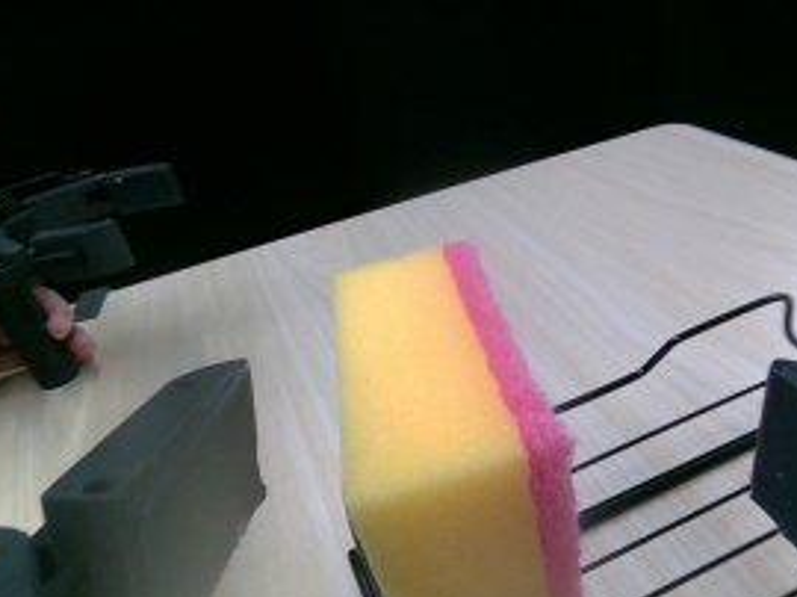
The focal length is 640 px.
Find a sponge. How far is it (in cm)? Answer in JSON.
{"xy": [459, 477], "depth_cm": 8.6}
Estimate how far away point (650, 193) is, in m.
0.473
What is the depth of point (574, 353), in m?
0.333
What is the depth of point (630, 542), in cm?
23.5
